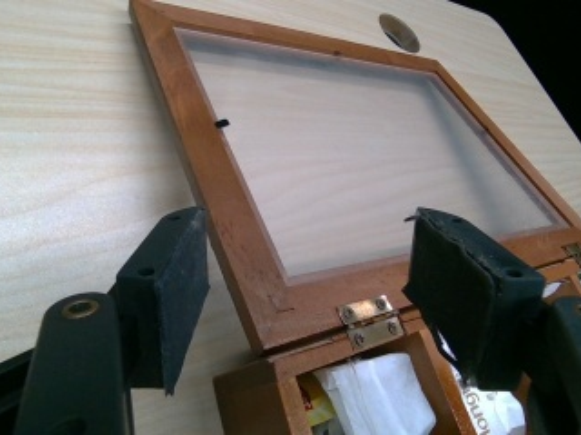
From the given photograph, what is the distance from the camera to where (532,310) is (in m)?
0.073

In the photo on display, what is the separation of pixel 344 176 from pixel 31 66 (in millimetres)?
170

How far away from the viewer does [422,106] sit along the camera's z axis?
321 mm

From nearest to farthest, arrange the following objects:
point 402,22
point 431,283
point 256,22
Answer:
point 431,283 < point 256,22 < point 402,22

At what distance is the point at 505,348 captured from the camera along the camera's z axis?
7.6 centimetres

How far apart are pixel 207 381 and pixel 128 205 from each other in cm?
7.9

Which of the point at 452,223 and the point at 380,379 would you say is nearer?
the point at 452,223

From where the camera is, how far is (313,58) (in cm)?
27.8

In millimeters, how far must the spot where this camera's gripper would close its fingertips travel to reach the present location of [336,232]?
106

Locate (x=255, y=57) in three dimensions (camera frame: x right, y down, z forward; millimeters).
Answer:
(-23, -102, 250)

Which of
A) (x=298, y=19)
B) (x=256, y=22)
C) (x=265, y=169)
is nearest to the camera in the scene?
(x=265, y=169)

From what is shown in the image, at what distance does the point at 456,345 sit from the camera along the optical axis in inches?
3.35

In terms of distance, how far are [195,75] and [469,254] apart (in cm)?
15.4

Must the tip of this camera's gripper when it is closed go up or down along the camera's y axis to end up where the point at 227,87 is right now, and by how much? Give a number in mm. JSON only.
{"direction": "up", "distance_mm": 82}

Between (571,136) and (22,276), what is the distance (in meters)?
0.556

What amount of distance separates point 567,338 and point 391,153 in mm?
225

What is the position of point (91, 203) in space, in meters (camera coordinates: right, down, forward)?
(-0.082, -0.006, 0.158)

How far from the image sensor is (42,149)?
0.158 m

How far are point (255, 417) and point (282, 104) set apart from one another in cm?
18.2

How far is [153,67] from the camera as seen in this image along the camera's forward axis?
0.178 meters

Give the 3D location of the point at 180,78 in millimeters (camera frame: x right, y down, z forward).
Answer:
(-50, -63, 178)

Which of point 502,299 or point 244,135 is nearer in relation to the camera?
point 502,299

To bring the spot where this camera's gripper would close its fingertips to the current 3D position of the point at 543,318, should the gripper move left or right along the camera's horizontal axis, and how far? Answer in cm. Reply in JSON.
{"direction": "right", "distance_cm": 3.9}

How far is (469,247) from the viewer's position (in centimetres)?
8.4

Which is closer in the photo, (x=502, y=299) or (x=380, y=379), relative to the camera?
(x=502, y=299)

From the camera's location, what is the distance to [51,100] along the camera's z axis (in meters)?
0.170

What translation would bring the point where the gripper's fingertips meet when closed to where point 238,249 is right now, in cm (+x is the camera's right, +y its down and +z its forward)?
(-2.4, 0.3, 2.0)
